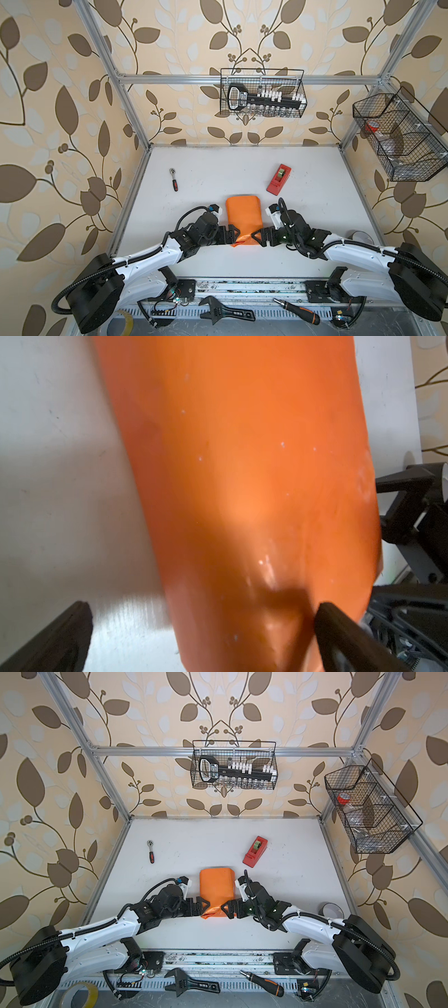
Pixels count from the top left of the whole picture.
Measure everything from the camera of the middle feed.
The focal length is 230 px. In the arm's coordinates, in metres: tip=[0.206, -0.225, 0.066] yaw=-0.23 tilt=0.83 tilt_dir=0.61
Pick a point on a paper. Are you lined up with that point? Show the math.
Paper: at (232, 459)
Going straight down, the gripper lands at: (203, 618)
Error right in the picture: about -0.006 m, ignoring height (the point only appears right of the landing spot because of the viewpoint)
Error up in the picture: about 0.057 m
Picture right, in the arm's axes = (cos(yaw), sin(yaw)) = (cos(-0.23), sin(-0.23)) = (0.974, -0.228)
Picture up, in the arm's axes = (-sin(yaw), cos(yaw)) = (0.228, 0.974)
Move = error right * picture right + error up * picture up = -0.006 * (0.974, -0.228) + 0.057 * (0.228, 0.974) = (0.007, 0.057) m
New position = tip + move = (0.206, -0.225) + (0.007, 0.057) = (0.213, -0.168) m
Length of the move = sqrt(0.007^2 + 0.057^2) = 0.057 m
Lined up (within 0.02 m)? 0.057 >= 0.02, so no
